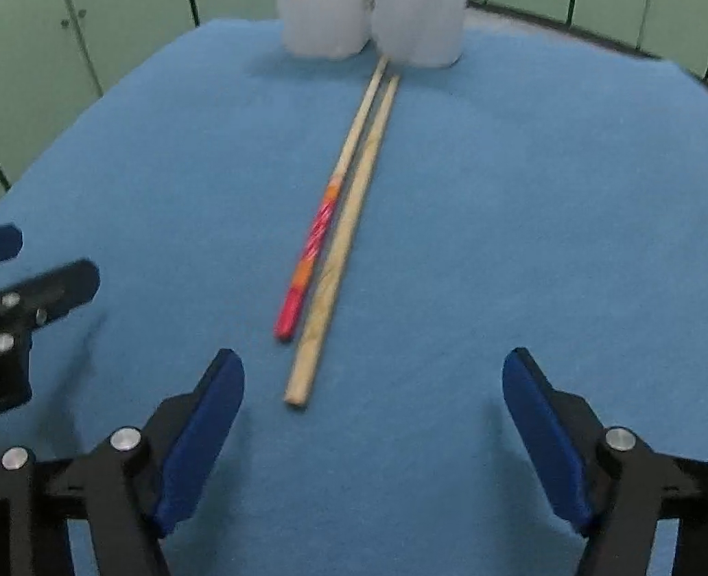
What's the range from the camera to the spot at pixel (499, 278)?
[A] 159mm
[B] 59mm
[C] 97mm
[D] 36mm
[A] 159mm
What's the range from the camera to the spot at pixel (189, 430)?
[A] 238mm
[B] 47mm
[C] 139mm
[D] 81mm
[D] 81mm
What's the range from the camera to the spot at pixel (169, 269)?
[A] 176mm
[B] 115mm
[A] 176mm
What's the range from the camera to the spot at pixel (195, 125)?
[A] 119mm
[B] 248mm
[B] 248mm
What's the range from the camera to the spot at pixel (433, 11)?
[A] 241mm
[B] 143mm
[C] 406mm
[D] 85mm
[A] 241mm
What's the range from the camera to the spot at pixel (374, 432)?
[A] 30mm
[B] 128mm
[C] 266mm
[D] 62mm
[B] 128mm
